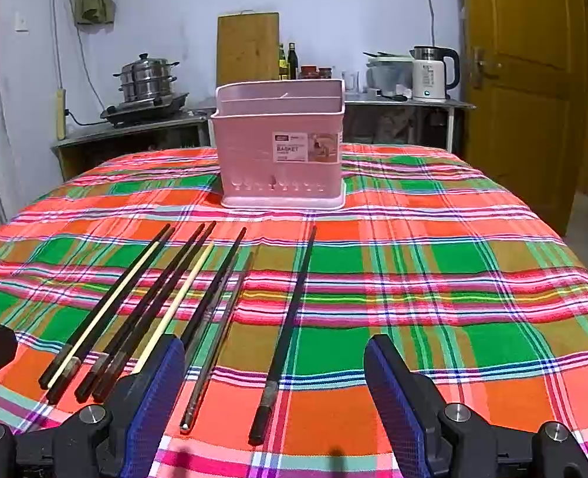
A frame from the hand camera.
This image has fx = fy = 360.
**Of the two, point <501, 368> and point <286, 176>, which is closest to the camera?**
point <501, 368>

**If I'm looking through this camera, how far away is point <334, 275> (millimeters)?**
approximately 285 mm

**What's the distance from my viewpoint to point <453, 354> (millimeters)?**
approximately 196 mm

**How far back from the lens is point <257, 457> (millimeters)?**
approximately 147 mm

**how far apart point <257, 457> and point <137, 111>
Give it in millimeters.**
approximately 1479 mm

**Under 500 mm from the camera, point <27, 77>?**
no

